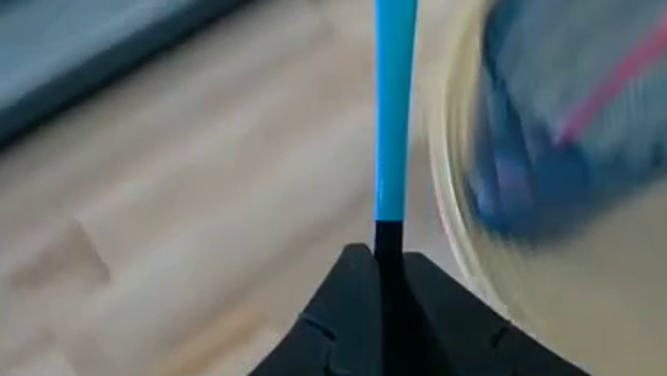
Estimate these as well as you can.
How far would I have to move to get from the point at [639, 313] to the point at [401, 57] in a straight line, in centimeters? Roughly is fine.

around 23cm

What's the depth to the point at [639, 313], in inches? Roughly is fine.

around 10in

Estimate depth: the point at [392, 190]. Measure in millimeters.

around 98mm

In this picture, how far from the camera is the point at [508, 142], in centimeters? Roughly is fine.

around 19cm

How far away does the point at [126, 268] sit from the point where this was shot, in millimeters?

around 278mm

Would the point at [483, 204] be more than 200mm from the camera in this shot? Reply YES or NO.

YES

